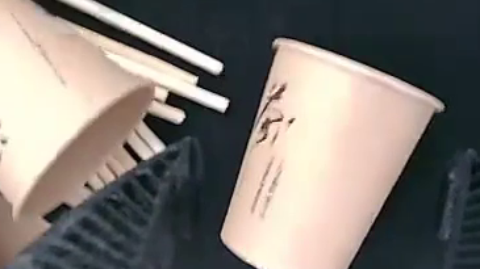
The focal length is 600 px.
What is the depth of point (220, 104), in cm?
28.2
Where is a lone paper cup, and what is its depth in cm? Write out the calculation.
Position in the image: (332, 196)
Edges: (248, 140), (385, 200)
Size in pixels = √((385 − 248)² + (200 − 140)²) = 150 px
Real size ≈ 6.0 cm
Distance from the camera = focal length × real size ÷ size in pixels = 600 × 6.0 ÷ 150 = 24.0 cm
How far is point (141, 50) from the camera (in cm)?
28.6
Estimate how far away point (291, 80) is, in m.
0.231
